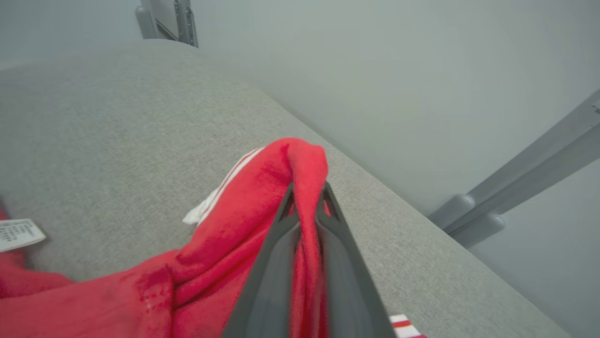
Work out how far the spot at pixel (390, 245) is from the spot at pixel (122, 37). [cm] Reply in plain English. The estimated distance from the spot at pixel (122, 37) to the spot at pixel (390, 245) is 92.3 cm.
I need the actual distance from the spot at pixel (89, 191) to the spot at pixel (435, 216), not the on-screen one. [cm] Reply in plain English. The spot at pixel (89, 191) and the spot at pixel (435, 216) are 59.0 cm apart.
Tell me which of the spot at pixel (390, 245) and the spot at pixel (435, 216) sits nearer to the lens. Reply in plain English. From the camera's viewpoint, the closer of the spot at pixel (390, 245) and the spot at pixel (435, 216) is the spot at pixel (390, 245).
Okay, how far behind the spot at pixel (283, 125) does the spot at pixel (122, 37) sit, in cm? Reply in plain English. Measured from the camera, the spot at pixel (122, 37) sits behind the spot at pixel (283, 125) by 39.2 cm.
